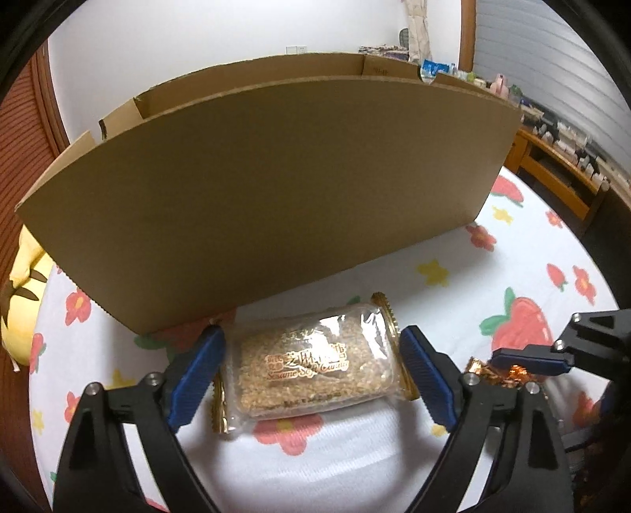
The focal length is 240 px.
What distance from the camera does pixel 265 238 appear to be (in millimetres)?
113

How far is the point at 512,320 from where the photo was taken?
0.439ft

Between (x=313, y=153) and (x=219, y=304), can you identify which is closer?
(x=313, y=153)

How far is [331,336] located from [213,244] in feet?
0.24

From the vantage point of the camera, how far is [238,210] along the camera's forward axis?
0.09 meters

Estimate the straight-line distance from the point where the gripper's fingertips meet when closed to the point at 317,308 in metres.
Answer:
0.02

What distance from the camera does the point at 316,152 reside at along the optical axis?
0.09m

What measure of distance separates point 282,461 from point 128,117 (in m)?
0.31

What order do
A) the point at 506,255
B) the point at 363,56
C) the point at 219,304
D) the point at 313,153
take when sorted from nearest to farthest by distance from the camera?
the point at 313,153 → the point at 219,304 → the point at 506,255 → the point at 363,56

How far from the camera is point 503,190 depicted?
0.24 metres

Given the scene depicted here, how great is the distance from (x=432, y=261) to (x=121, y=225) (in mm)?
195

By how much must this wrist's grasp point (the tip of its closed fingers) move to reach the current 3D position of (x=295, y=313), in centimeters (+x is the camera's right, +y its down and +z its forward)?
(-1.1, -0.2, 1.8)

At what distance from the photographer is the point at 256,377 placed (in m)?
0.10

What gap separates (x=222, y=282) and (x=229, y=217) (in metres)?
0.05

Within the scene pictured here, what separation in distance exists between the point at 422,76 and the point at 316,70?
0.447 feet

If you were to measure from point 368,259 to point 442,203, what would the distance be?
68mm

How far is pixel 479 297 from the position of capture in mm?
149

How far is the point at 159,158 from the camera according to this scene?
2.46 inches

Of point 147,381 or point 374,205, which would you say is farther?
point 374,205

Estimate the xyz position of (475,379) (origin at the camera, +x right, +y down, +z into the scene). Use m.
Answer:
(0.057, 0.042, 0.064)

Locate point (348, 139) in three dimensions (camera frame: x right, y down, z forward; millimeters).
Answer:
(14, -49, 86)

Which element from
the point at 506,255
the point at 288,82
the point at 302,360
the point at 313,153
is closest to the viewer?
the point at 288,82

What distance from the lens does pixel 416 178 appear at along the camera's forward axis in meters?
0.12

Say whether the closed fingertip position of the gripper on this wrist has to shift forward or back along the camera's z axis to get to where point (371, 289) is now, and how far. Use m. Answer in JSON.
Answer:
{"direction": "forward", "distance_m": 0.027}

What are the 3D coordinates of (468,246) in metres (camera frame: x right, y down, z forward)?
(0.135, -0.013, 0.180)

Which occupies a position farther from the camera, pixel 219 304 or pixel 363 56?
pixel 363 56

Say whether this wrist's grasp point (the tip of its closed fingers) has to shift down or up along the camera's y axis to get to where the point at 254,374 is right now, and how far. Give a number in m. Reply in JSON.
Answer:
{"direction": "down", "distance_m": 0.019}
